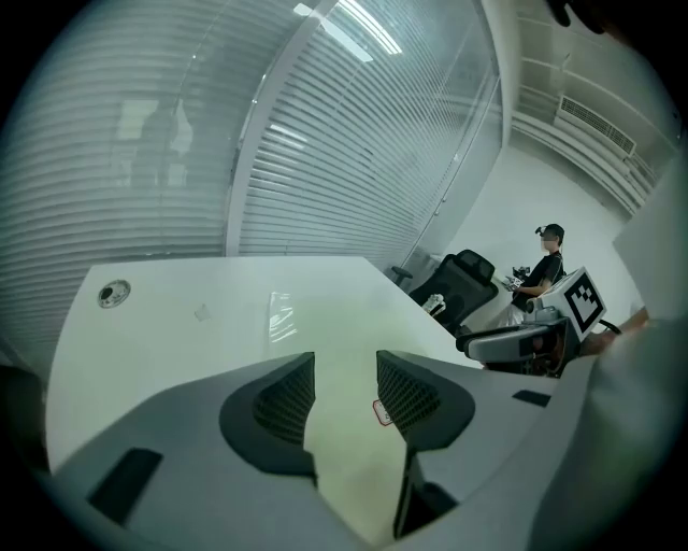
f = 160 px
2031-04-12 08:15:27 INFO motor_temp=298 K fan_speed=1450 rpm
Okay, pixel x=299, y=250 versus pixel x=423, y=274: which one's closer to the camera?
Pixel x=299, y=250.
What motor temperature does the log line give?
The log line gives a motor temperature of 298 K.
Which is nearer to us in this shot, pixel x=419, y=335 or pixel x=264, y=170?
Pixel x=264, y=170, it seems.
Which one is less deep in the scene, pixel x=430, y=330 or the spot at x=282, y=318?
The spot at x=282, y=318.
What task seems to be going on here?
An open gripper is being held over a nearly empty white table, perhaps about to pick up a small item.
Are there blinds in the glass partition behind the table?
Yes, there are.
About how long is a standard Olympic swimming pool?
50 metres
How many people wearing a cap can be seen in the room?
One person wearing a cap can be seen.
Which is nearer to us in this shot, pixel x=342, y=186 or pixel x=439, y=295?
Closer: pixel x=342, y=186
